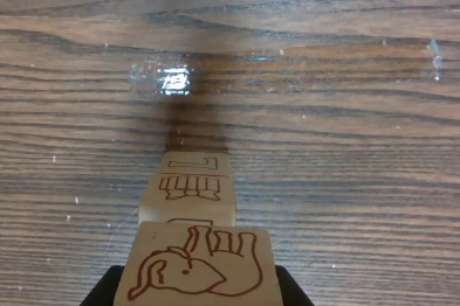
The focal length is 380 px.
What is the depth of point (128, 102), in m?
0.17
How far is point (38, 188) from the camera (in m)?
0.18
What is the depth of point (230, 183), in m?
0.13
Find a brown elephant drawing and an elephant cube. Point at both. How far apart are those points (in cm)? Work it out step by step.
Brown elephant drawing: at (184, 269), depth ~ 8.0 cm
Elephant cube: at (198, 304), depth ~ 7.2 cm
Gap across the image ~ 0.5 cm
Depth gap = 8.0 - 7.2 = 0.8 cm
Total distance = sqrt(gap across the image**2 + depth gap**2) = sqrt(0.5**2 + 0.8**2) = 0.9 cm
